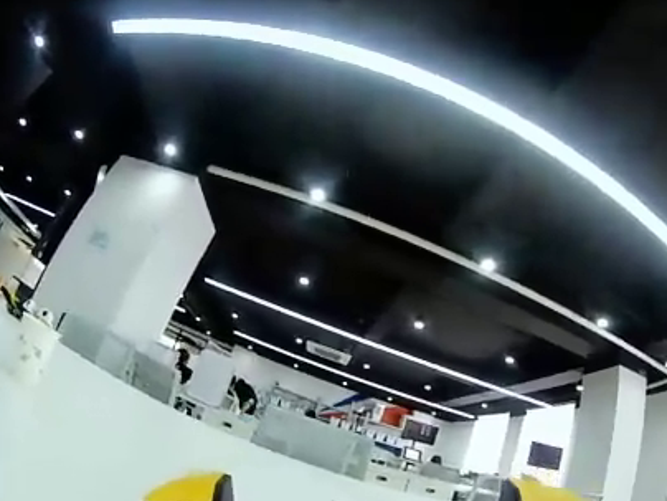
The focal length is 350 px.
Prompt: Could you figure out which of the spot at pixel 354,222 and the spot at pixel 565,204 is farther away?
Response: The spot at pixel 354,222 is the more distant one.

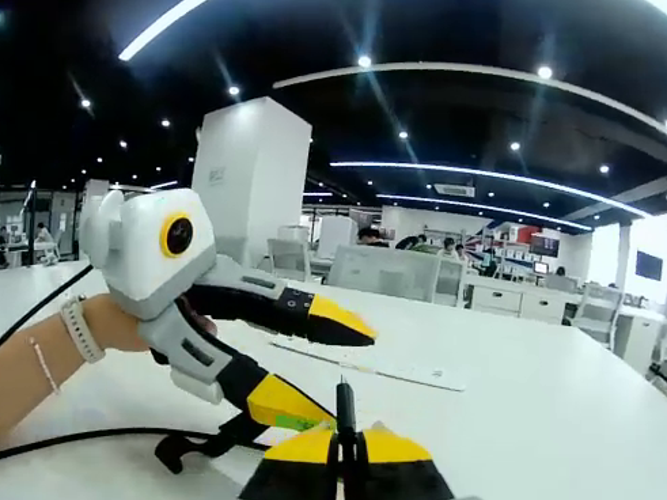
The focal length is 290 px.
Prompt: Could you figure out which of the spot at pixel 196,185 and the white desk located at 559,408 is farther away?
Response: The spot at pixel 196,185 is the more distant one.

